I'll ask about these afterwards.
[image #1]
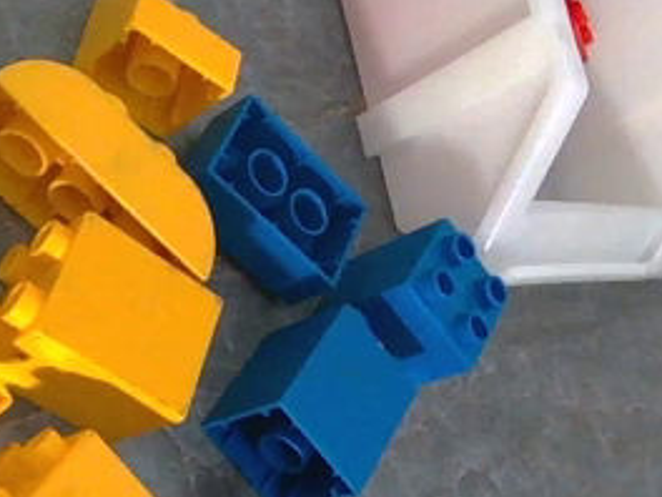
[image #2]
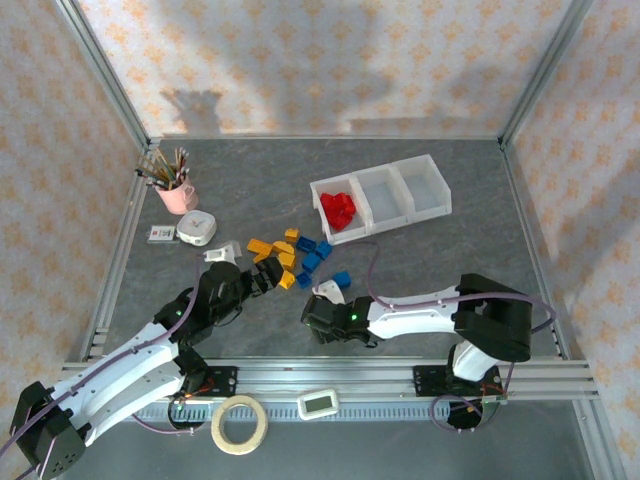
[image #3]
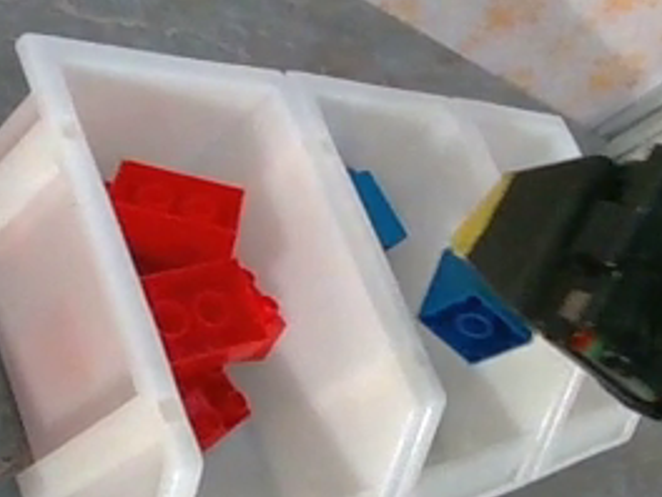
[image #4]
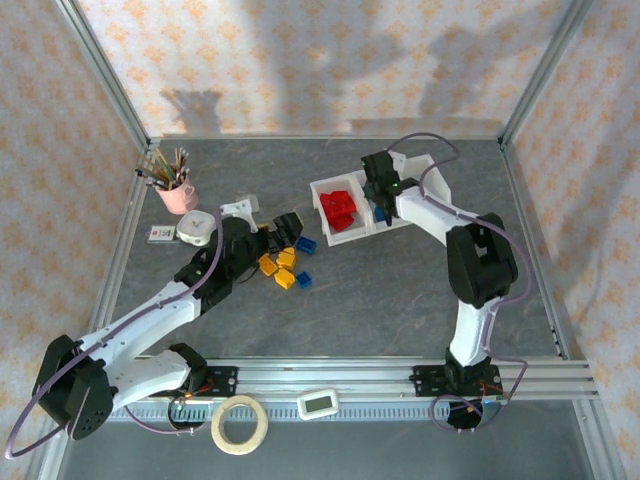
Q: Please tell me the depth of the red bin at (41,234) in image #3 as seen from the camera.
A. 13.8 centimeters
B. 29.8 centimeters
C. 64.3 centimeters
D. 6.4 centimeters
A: B.
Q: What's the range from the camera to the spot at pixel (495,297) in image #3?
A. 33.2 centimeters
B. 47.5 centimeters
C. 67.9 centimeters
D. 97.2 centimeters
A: A.
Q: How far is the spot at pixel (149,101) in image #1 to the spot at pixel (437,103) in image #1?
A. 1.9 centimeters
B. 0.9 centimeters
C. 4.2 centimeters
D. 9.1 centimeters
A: D.
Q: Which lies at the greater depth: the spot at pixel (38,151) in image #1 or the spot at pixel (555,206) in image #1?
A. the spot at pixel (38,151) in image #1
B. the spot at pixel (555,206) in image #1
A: B.
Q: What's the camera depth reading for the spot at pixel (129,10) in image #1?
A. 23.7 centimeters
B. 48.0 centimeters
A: A.
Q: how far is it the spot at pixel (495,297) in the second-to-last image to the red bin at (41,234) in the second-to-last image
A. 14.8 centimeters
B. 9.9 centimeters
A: A.
